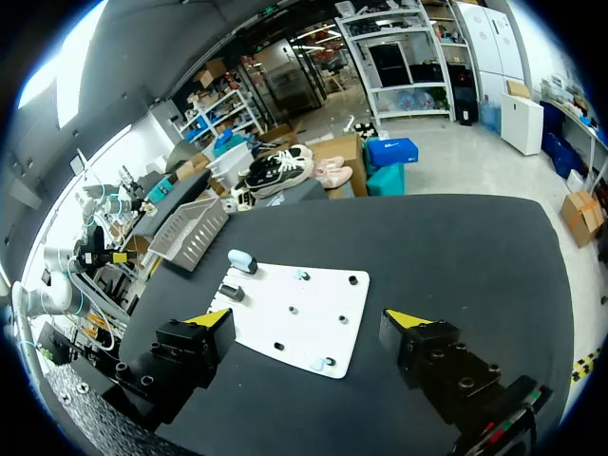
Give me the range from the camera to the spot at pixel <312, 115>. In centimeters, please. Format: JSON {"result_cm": 396}
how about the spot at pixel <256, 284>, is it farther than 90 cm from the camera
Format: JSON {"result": false}
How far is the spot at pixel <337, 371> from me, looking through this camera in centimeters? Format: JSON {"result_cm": 21}
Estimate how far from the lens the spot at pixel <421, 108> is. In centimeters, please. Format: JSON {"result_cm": 209}
